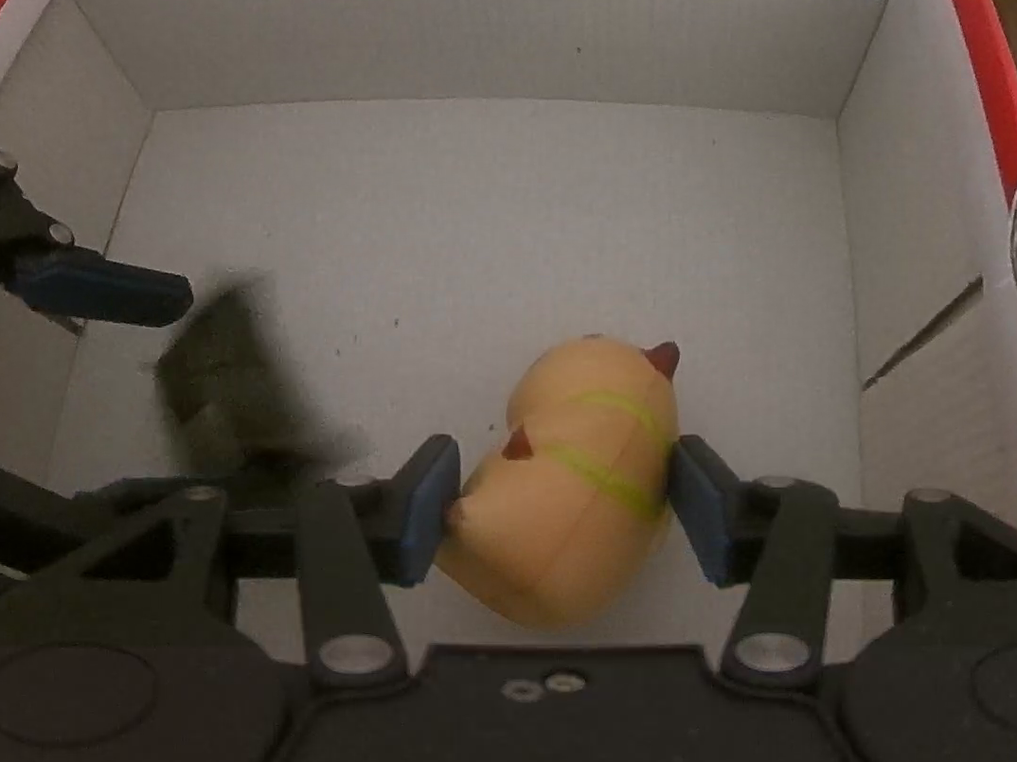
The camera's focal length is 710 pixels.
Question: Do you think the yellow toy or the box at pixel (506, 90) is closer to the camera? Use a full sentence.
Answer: Of the yellow toy and the box at pixel (506, 90), the one in front from the camera's view is the yellow toy.

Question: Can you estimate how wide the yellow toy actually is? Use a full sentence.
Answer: Width-wise, the yellow toy comes in at 0.035 m.

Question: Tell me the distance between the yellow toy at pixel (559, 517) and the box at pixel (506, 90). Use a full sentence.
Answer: The vector from the yellow toy at pixel (559, 517) to the box at pixel (506, 90) has a length of 0.162 m.

